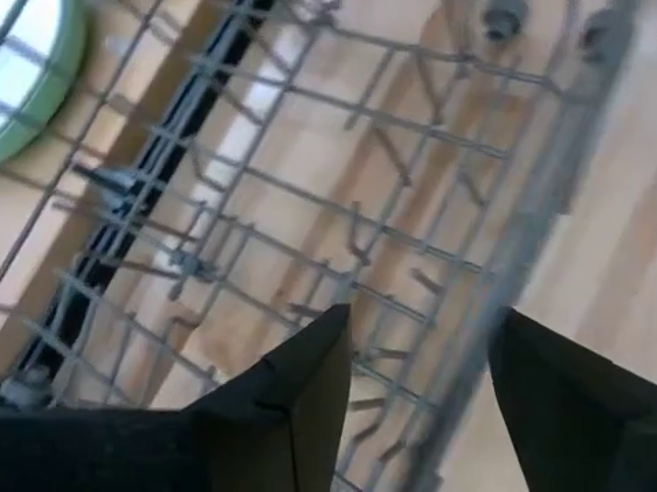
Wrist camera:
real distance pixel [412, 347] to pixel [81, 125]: 15.2 in.
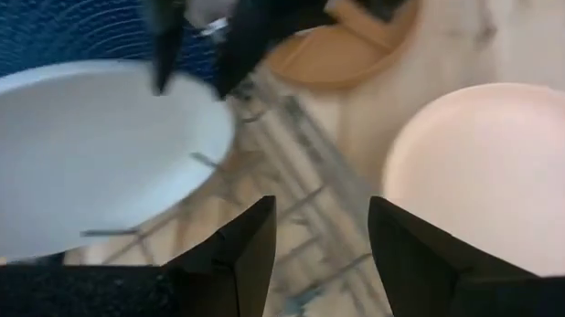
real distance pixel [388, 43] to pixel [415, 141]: 4.3 in.
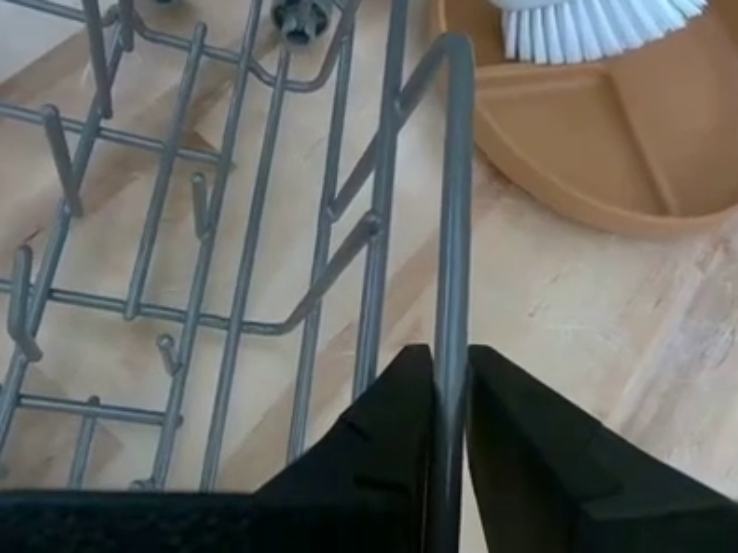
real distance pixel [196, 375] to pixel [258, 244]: 2.1 in.
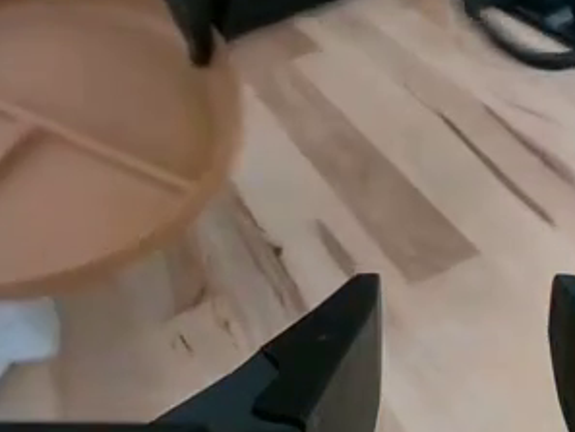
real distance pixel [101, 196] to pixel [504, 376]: 7.8 in.
